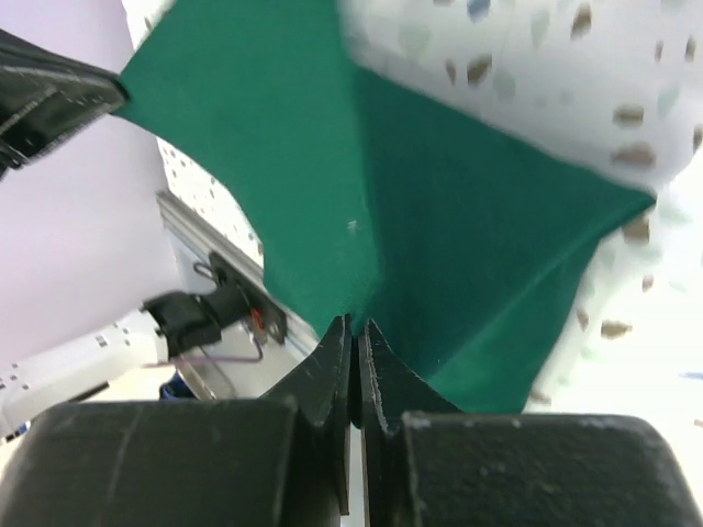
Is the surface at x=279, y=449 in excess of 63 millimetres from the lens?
No
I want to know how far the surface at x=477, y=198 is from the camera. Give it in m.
0.254 metres
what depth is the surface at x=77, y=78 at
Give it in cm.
23.7 centimetres
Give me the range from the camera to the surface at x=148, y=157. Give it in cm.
75.6 centimetres
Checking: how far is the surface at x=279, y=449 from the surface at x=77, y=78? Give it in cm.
28.0 centimetres
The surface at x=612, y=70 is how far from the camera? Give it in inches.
8.3 inches
